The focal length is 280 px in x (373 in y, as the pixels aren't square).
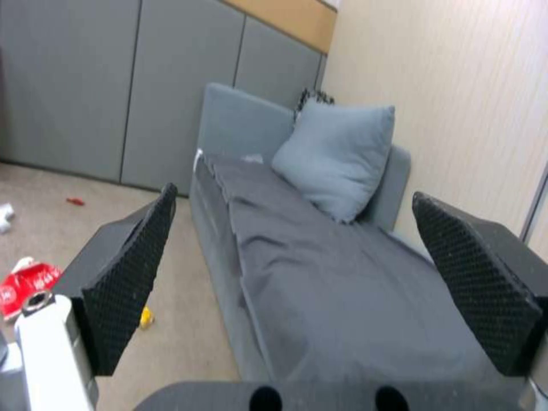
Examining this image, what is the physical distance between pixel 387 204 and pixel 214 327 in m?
0.788

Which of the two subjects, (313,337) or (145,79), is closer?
(313,337)

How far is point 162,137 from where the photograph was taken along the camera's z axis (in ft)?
5.245

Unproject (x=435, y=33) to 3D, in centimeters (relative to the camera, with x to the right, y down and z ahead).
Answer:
(67.3, -54.8, 116.1)

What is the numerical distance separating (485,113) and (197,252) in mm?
1163

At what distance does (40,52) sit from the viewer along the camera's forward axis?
4.287 ft

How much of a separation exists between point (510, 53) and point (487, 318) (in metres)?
1.168

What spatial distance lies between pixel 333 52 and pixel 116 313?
1.937 m

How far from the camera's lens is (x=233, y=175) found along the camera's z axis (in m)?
1.113

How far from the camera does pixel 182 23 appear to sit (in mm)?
1496

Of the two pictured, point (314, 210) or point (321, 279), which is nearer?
point (321, 279)

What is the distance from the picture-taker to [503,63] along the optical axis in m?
0.932

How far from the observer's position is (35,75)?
1319 millimetres

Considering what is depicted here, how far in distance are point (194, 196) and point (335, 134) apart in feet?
2.498

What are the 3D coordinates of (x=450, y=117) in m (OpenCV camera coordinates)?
(0.678, -0.264, 1.074)

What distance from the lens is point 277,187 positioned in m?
1.181

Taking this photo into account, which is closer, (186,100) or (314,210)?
(314,210)

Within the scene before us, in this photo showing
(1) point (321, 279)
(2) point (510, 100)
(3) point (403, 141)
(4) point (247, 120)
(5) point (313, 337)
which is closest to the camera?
(5) point (313, 337)

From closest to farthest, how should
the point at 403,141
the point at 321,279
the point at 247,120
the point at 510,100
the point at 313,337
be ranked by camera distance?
the point at 313,337 < the point at 321,279 < the point at 510,100 < the point at 403,141 < the point at 247,120

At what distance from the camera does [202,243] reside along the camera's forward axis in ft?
4.032

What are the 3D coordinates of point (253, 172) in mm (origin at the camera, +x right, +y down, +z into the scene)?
(-101, -123, 1285)

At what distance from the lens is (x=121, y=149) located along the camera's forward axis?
1.535 meters

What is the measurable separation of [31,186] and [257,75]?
1.219 metres
